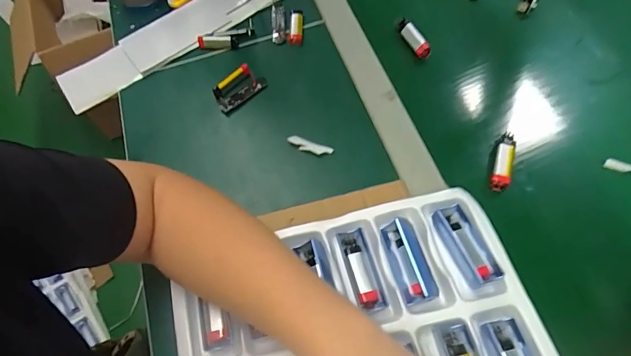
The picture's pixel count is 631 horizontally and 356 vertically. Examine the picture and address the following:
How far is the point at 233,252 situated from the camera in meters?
0.33

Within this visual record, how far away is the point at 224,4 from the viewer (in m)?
0.60

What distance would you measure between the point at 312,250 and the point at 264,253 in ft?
0.28

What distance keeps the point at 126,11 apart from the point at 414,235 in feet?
1.74

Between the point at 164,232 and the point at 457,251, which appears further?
the point at 457,251

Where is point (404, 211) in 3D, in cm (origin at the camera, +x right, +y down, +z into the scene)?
(8.8, 3.4, 42.8)

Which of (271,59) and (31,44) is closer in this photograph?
(271,59)

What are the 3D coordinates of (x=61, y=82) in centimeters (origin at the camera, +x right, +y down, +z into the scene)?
(-35.0, -13.2, 54.6)

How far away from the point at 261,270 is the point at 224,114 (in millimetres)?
261

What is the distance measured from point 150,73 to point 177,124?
0.09 meters

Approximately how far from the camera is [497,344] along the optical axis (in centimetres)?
36.5

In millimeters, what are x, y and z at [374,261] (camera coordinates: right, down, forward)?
(55, 81, 404)

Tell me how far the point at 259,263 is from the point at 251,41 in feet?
1.19

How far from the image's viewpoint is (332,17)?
72.9 centimetres

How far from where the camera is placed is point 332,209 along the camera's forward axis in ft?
1.49

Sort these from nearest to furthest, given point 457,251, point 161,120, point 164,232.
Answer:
1. point 164,232
2. point 457,251
3. point 161,120

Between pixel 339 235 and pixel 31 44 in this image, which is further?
pixel 31 44

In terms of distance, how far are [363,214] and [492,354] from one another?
6.35 inches

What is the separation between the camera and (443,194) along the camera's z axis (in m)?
0.43

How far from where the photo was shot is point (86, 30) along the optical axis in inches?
52.59

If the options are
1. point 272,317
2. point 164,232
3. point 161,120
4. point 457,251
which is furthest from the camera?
point 161,120

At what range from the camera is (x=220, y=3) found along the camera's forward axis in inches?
23.64

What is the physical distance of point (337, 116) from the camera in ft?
1.84
